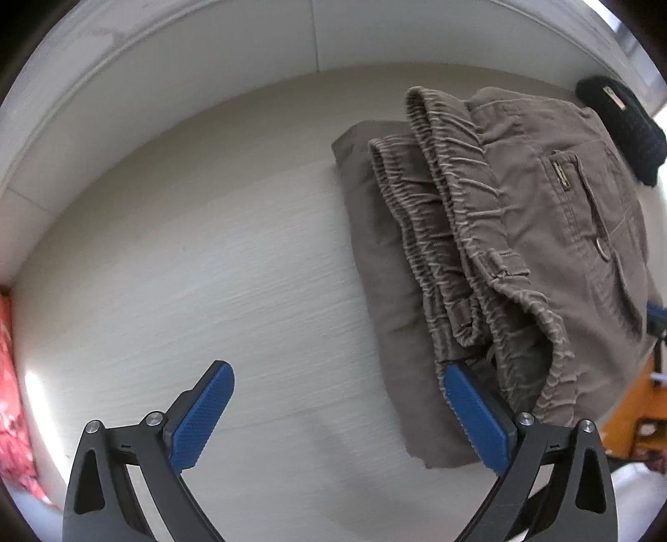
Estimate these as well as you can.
| the spot at [143, 385] depth from viewpoint (centimeters) | 14.8 |
| the spot at [205, 224] z distance from camera (centimeters) | 17.0 |
| the spot at [247, 269] distance from lens (centimeters) | 16.3 |
